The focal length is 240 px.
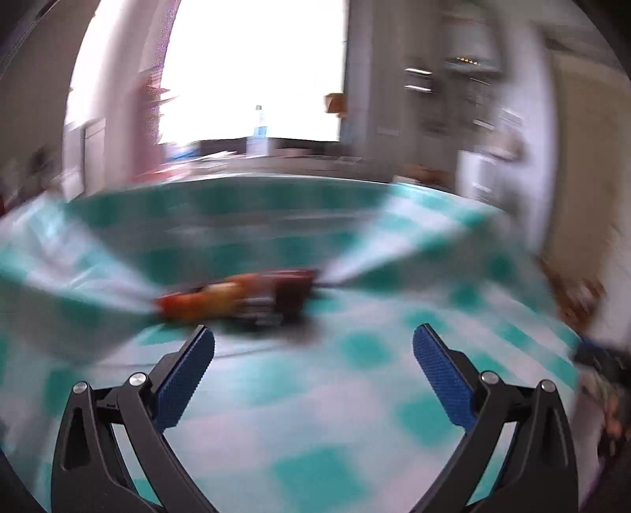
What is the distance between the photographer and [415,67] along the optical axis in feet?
3.275

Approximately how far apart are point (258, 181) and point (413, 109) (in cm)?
115.8

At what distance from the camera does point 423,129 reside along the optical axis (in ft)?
3.707

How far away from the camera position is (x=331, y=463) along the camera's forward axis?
130mm

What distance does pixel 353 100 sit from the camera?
112.3 cm

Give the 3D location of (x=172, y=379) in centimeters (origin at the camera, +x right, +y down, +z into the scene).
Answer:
(-5.0, 4.1, 6.7)

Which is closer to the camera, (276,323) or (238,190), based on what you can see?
(276,323)

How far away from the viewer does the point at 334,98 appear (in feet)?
2.626

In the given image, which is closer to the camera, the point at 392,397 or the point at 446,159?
the point at 392,397

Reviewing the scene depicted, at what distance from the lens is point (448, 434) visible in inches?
5.69

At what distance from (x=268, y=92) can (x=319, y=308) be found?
1120 mm

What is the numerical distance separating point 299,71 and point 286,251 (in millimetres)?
1125

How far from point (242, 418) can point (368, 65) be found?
4.919ft

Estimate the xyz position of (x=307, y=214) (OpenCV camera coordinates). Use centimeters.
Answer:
(-1.3, -8.4, 44.9)

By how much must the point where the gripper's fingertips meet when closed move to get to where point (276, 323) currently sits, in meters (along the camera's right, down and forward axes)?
(-0.046, 0.043, 0.158)

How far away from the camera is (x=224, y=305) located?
28.0 cm

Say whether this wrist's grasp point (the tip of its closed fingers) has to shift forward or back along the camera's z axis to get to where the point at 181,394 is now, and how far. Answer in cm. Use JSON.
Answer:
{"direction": "back", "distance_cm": 6.0}

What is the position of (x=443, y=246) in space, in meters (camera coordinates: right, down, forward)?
(0.223, -0.024, 0.380)

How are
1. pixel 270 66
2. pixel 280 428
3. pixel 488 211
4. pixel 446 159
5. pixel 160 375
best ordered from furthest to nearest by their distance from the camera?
pixel 446 159, pixel 270 66, pixel 488 211, pixel 280 428, pixel 160 375

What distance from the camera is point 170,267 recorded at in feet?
1.043

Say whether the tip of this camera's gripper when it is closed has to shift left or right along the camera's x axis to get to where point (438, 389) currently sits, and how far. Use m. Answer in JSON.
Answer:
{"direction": "right", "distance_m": 0.051}

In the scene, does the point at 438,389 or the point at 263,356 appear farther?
the point at 263,356

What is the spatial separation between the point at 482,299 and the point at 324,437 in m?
0.338

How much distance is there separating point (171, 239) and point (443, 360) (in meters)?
0.378

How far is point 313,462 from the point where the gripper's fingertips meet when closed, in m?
0.112

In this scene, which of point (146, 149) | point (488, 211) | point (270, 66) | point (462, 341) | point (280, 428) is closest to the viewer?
point (280, 428)

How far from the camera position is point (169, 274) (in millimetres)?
314
